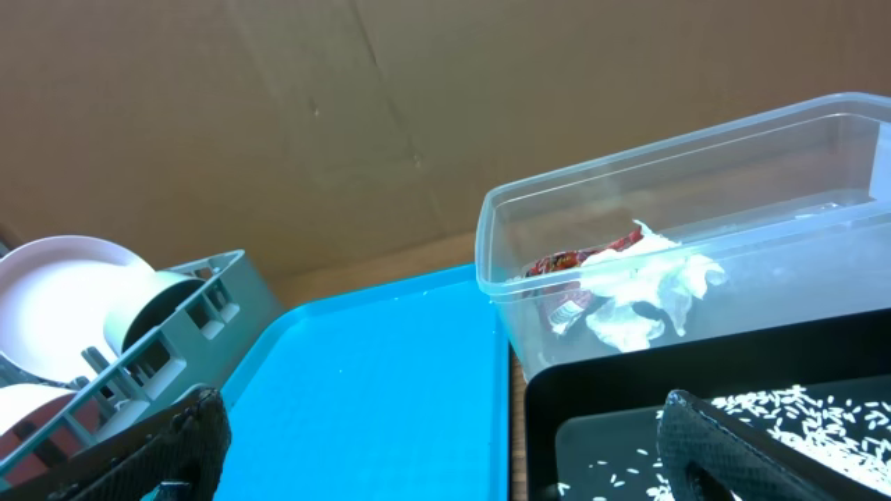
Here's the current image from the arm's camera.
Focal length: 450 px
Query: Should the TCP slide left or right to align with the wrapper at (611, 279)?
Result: Right.
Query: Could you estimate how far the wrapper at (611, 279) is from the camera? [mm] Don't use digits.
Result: Two hundred seventy-five millimetres.
